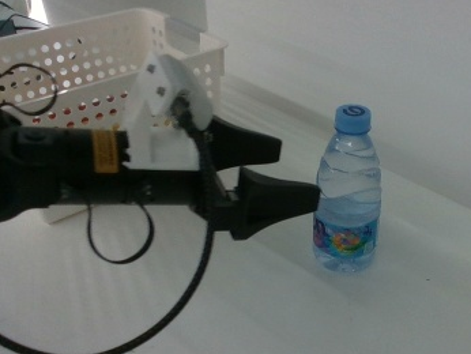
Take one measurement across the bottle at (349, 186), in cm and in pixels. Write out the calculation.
Real size ≈ 16.6 cm
Edge pixels: (343, 271), (355, 104)
Size in the image = √((355 - 343)² + (271 - 104)²) = 167 px
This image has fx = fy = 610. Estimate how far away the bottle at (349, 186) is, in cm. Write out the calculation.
Distance = focal length · real size / size in the image = 610 · 16.6 / 167 = 60.6 cm
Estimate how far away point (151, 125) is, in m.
0.428
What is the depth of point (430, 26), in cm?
71.1
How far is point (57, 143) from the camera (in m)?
0.405
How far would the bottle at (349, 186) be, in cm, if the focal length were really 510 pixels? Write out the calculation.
Distance = focal length · real size / size in the image = 510 · 16.6 / 167 = 50.7 cm
